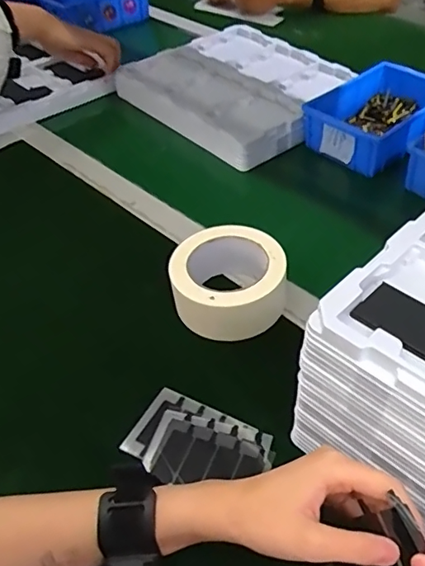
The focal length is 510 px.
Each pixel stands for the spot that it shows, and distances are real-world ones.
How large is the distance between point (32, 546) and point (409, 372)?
254 mm

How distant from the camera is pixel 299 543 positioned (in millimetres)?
278

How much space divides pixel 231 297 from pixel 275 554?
0.765ft

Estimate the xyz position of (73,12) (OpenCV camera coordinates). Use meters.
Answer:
(-0.285, -0.562, 1.142)

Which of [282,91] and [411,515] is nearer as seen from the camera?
[411,515]

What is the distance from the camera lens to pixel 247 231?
515mm

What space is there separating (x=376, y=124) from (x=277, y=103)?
14.8cm

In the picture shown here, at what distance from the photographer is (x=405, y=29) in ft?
3.082

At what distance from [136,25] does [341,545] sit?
1125mm

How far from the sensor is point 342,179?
702mm

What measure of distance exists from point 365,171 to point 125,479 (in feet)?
1.635

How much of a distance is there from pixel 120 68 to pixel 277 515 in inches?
29.82

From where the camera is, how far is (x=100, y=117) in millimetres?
910

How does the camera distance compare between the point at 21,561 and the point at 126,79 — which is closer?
the point at 21,561

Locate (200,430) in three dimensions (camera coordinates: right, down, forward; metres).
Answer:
(-0.009, 0.122, 0.418)

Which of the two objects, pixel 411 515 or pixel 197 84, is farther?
pixel 197 84

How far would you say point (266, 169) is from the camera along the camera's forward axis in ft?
2.332

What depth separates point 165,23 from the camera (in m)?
1.166

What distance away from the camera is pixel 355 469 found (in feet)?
0.940

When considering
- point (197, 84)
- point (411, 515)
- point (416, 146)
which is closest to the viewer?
point (411, 515)

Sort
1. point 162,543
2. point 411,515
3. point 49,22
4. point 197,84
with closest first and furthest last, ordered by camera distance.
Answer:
point 411,515
point 162,543
point 49,22
point 197,84

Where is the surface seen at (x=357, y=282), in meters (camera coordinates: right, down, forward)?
(0.094, 0.000, 0.320)

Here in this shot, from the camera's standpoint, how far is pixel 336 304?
307 millimetres
